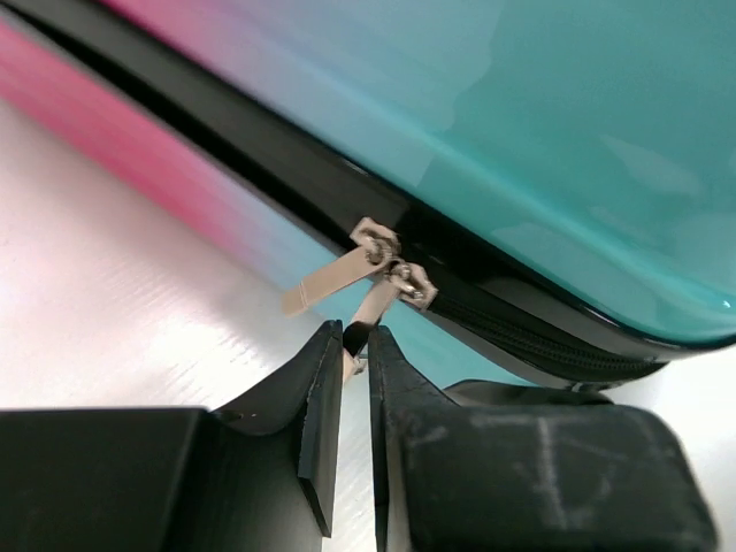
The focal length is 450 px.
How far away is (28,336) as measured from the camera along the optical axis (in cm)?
21.3

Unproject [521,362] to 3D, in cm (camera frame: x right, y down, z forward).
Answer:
(4.9, 2.6, 14.7)

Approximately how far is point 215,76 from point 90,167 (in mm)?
166

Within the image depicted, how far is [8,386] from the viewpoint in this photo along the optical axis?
0.664 ft

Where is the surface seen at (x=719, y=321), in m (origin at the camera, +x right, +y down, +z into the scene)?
(0.084, 0.009, 0.108)

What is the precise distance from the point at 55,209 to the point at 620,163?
0.267 m

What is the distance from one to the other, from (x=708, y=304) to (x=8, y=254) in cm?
29.1

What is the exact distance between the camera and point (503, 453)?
0.104 feet

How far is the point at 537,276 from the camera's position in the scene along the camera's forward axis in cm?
12.2

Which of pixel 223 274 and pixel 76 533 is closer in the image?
pixel 76 533

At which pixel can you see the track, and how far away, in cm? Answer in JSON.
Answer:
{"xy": [518, 334], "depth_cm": 14.0}

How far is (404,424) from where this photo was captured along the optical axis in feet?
0.109

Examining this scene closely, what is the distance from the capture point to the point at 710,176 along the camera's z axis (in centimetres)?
8.6

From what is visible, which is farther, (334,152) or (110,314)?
(110,314)

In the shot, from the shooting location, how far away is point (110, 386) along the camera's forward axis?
211mm

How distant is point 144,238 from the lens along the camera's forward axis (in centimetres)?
24.4

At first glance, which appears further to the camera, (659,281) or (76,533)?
(659,281)

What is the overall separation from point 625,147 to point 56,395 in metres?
0.240
